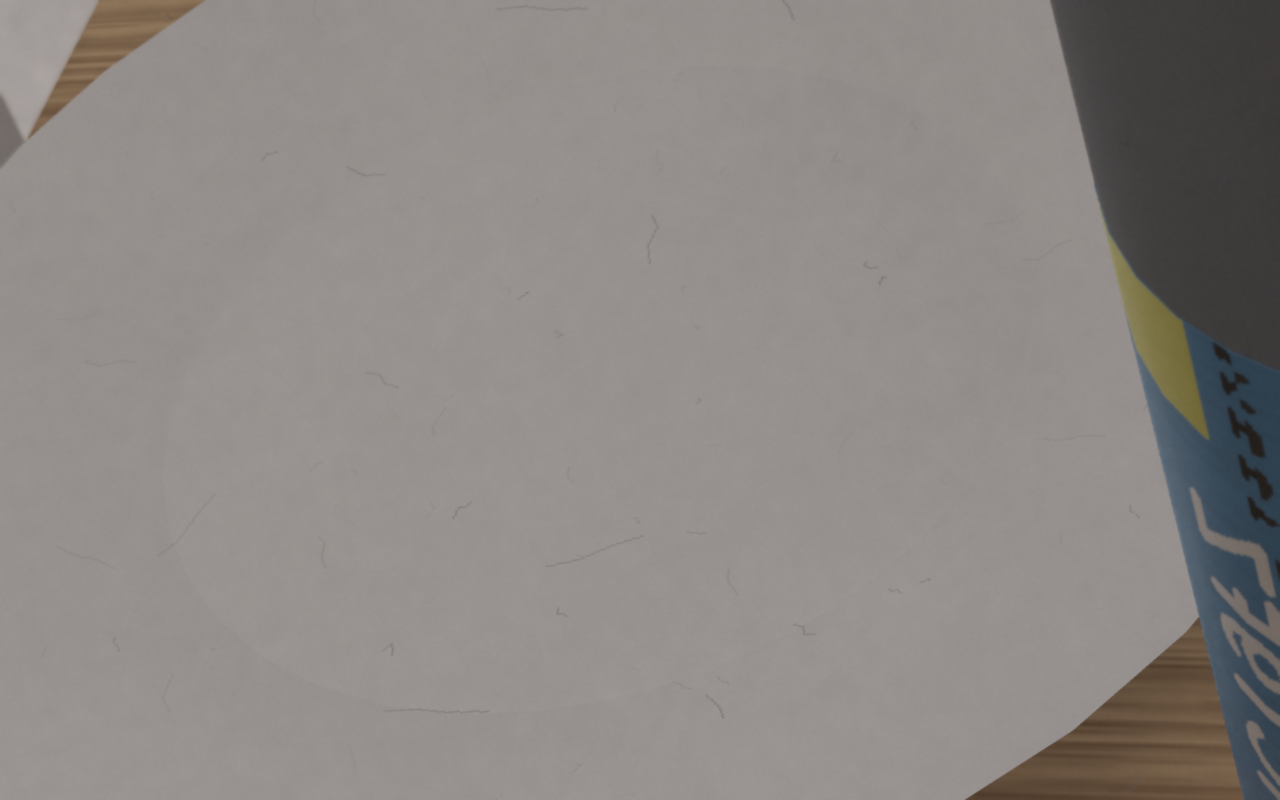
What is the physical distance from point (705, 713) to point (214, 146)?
17.7 centimetres

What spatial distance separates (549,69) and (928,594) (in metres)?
0.16

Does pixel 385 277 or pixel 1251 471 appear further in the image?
pixel 385 277

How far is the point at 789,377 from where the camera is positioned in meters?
0.60

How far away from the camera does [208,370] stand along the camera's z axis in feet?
2.10

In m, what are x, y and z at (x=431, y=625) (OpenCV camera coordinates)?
(-0.032, 0.035, 0.584)

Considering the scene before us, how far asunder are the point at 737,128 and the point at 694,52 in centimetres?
2.3

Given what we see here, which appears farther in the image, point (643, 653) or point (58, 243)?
point (58, 243)

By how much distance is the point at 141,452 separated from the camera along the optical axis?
629mm

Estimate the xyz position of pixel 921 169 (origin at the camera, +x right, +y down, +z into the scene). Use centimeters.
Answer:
(4.7, -3.9, 63.0)

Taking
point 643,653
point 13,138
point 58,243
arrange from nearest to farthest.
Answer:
point 643,653, point 58,243, point 13,138

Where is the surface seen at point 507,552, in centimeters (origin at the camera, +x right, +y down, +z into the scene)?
(-2.1, 2.4, 59.1)

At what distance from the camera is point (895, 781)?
523mm

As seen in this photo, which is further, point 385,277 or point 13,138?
point 13,138

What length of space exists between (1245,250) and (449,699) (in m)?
0.24

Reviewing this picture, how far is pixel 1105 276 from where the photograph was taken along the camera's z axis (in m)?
0.59

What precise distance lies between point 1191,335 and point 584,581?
22.4 centimetres

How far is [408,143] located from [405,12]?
0.098ft

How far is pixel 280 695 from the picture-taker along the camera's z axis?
1.901ft

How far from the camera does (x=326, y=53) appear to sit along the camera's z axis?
2.247 ft

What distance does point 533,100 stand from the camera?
671 millimetres

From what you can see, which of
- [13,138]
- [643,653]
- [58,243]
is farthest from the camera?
[13,138]

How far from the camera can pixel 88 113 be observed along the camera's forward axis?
68.4 cm
